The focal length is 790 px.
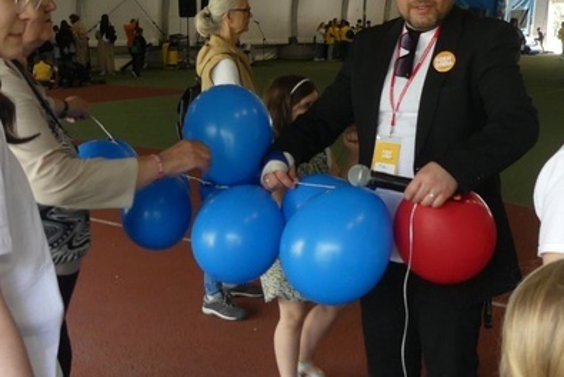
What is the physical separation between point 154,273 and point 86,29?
50.8 ft

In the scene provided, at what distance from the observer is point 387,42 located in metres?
2.25

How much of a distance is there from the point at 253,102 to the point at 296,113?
917mm

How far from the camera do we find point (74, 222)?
2.13 m

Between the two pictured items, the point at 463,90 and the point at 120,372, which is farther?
the point at 120,372

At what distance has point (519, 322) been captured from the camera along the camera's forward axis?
1023 mm

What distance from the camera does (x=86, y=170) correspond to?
6.40 feet

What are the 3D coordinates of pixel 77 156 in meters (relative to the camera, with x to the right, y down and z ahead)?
(-0.53, -0.08, 2.04)

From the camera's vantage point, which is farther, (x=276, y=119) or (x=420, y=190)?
(x=276, y=119)

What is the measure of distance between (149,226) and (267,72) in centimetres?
1783

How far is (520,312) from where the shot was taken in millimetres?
1028

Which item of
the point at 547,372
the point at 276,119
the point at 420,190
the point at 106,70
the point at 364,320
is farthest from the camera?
the point at 106,70

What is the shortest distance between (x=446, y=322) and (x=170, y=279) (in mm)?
2629

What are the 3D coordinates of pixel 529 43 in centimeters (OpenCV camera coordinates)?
(921, -541, 2974)

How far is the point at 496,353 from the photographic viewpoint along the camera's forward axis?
3.62 metres

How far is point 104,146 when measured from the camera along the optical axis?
2383 millimetres

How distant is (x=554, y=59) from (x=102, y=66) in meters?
14.8

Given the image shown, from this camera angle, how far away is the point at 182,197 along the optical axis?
2469 millimetres

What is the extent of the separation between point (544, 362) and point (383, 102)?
134 cm

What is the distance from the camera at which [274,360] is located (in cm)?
354

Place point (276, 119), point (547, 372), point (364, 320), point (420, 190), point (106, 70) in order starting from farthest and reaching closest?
point (106, 70) → point (276, 119) → point (364, 320) → point (420, 190) → point (547, 372)

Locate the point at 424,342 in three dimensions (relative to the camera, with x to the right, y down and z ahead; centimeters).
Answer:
(40, 43, 224)

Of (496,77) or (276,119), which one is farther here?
(276,119)
